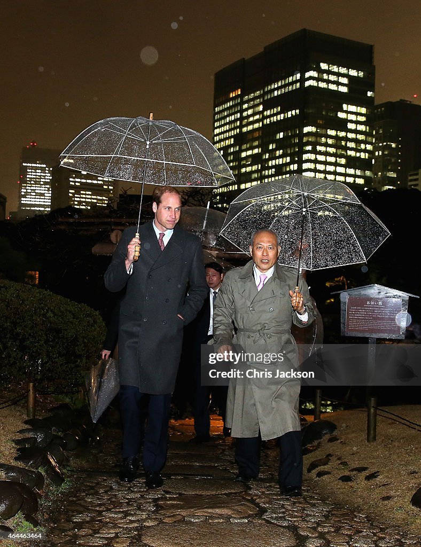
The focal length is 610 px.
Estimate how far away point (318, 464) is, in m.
6.039
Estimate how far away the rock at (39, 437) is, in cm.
546.5
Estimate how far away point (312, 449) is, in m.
6.699
